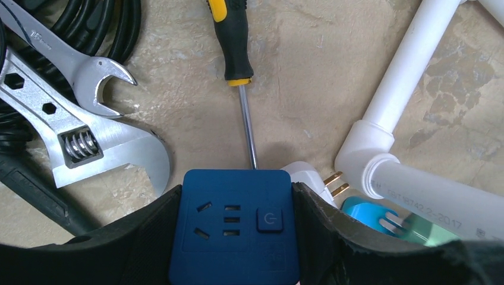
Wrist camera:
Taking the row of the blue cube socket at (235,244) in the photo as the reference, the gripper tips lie above it.
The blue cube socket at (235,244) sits 4.0 centimeters from the gripper's fingertips.
